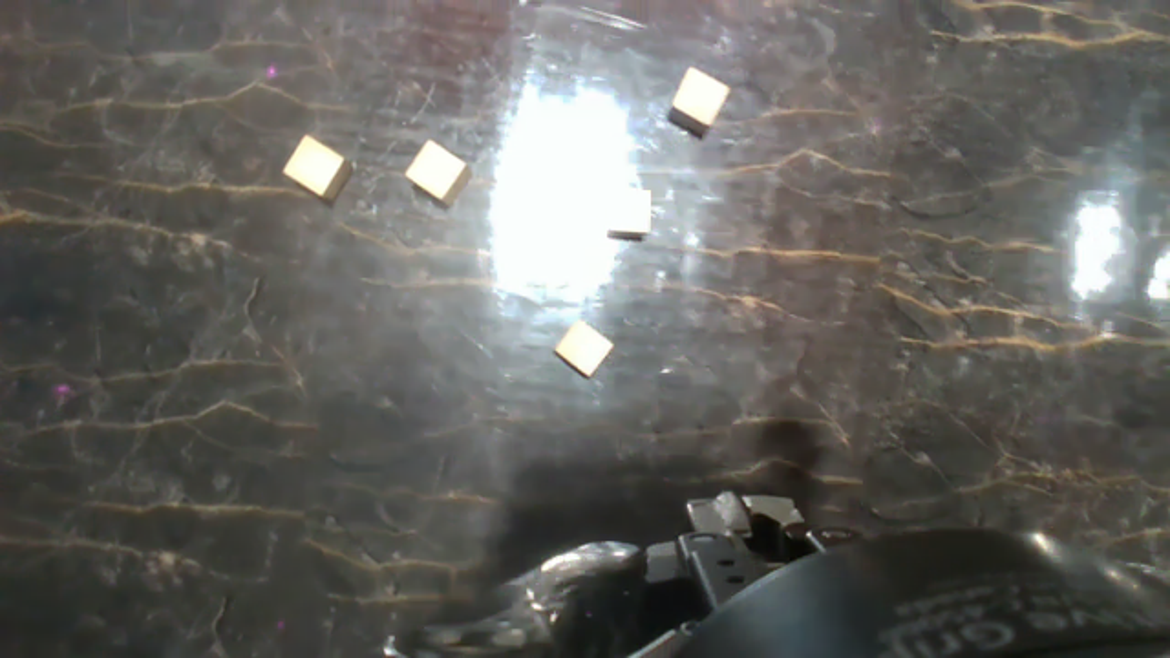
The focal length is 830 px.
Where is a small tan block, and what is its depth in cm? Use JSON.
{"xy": [582, 348], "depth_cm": 37.6}
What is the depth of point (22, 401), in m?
0.379
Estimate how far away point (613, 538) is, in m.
0.392
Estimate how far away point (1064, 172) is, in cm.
40.2
